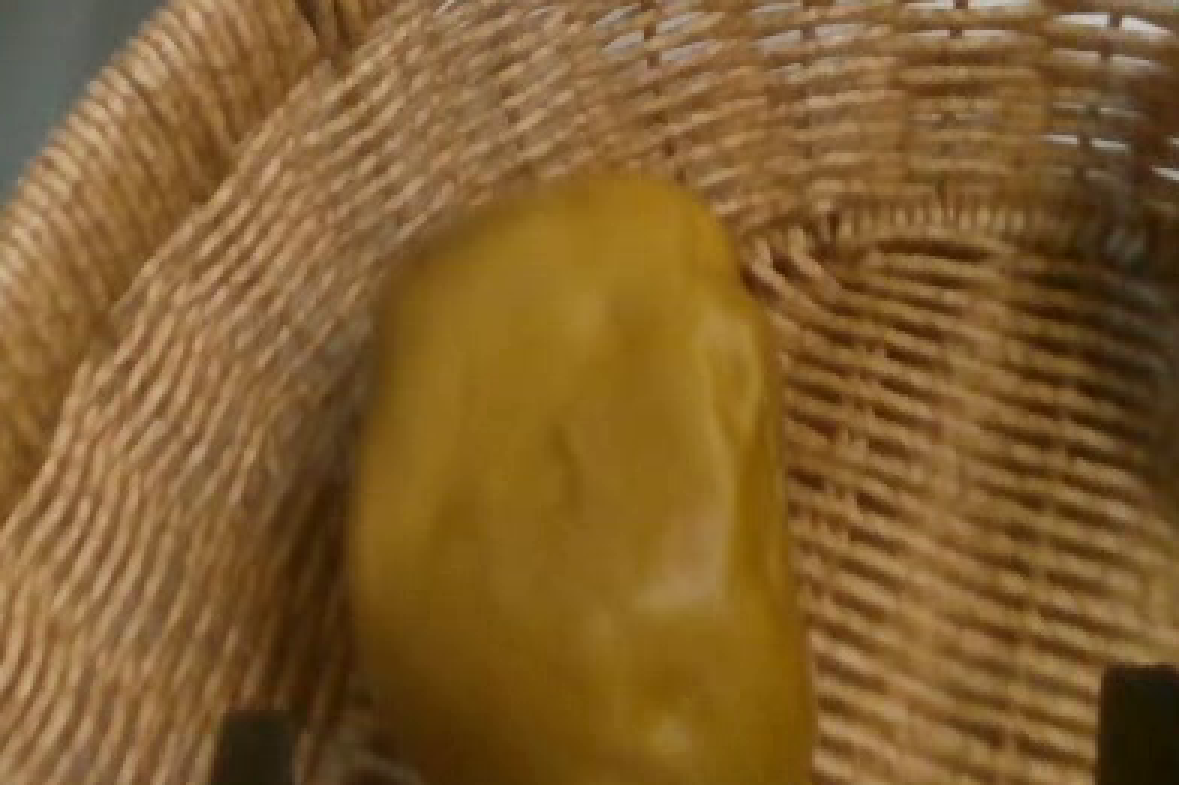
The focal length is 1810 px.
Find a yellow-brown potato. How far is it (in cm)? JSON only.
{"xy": [584, 518], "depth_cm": 21.3}
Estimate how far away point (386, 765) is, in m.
0.254
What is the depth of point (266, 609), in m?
0.262
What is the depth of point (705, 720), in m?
0.210
